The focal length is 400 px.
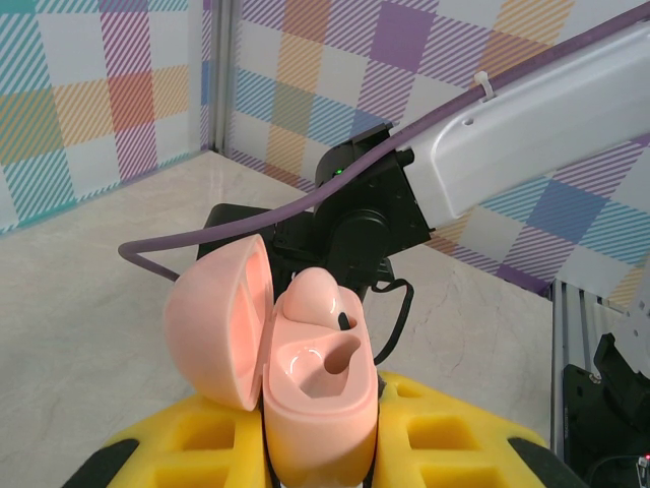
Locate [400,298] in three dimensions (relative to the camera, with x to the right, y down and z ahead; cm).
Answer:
(11.9, 7.7, 58.2)

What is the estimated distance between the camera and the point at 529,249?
2.306 feet

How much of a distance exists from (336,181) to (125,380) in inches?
12.53

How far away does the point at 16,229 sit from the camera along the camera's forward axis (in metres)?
0.555

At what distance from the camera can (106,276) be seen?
1.663ft

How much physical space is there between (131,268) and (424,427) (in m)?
0.530

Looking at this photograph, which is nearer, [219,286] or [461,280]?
[219,286]

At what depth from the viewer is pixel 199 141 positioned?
86.2 centimetres

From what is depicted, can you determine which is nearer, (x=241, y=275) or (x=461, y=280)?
(x=241, y=275)

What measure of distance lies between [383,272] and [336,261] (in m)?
0.047

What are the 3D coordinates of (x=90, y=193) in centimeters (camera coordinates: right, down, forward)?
(-38.0, -8.6, 66.0)

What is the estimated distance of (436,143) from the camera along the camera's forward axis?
218mm

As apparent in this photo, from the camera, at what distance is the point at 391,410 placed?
0.225 feet

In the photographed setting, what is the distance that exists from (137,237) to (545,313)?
24.87 inches

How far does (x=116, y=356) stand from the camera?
1.376 feet

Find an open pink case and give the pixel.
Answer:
(310, 386)

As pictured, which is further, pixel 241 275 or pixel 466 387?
pixel 466 387

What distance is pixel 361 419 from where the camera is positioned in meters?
0.063
